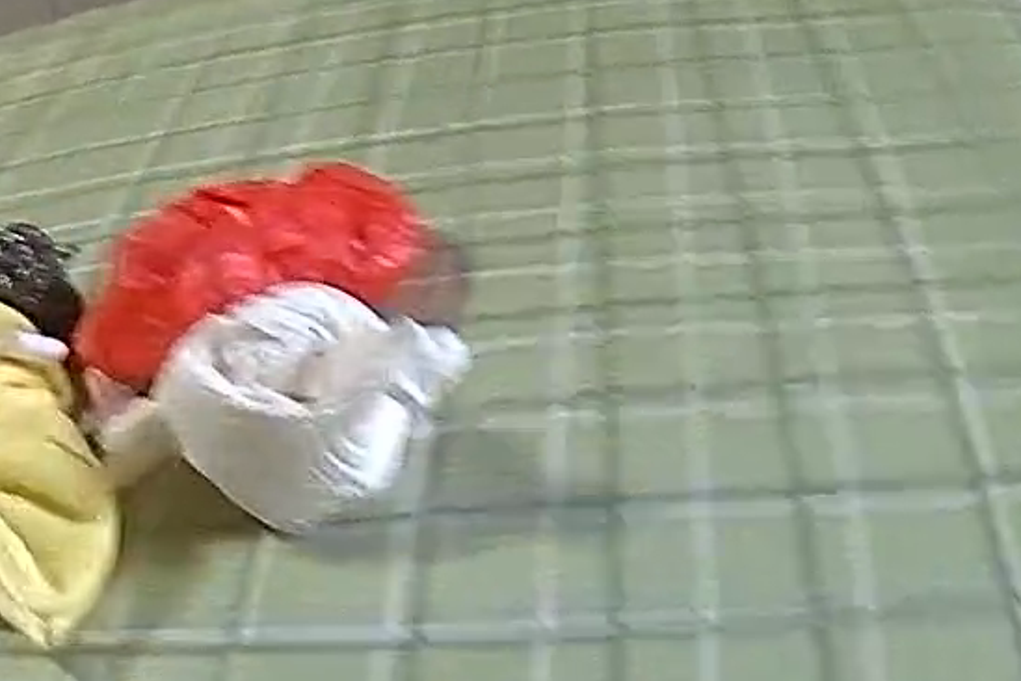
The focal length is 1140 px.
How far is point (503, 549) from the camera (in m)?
0.27
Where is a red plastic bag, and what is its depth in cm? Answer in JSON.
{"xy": [339, 227], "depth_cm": 32.2}
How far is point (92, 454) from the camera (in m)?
0.29
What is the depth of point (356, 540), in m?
0.28
